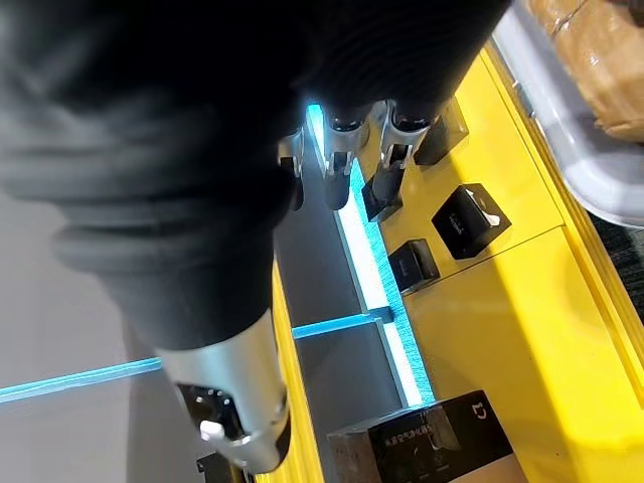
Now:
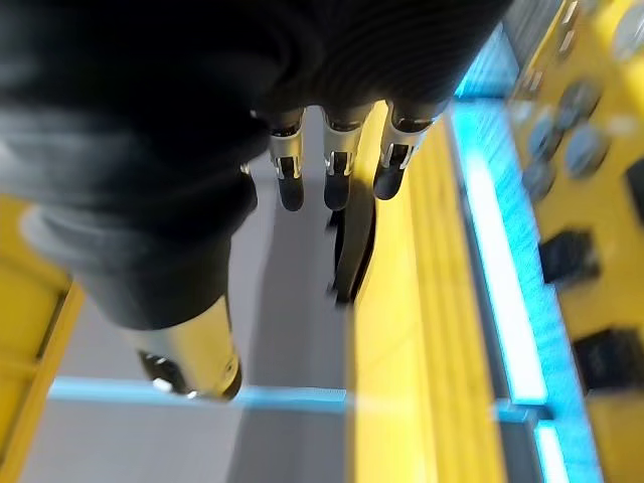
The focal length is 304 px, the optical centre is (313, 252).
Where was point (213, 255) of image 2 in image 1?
on the gripper
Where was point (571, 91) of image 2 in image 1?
hidden
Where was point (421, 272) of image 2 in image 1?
hidden
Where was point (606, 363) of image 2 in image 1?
[406, 269]
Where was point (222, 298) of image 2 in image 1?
on the gripper
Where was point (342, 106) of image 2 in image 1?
on the gripper
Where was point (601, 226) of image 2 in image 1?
hidden
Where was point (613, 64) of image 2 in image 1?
hidden
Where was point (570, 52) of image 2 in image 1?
hidden
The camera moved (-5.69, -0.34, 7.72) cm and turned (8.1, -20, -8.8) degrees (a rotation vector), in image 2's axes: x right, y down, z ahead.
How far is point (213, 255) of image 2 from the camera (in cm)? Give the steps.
Match in image 1: it moves with the camera, so can't triangulate
Depth ≈ 7.6 cm
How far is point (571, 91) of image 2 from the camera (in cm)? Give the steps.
Match in image 1: hidden, so can't triangulate
Depth ≈ 59.8 cm
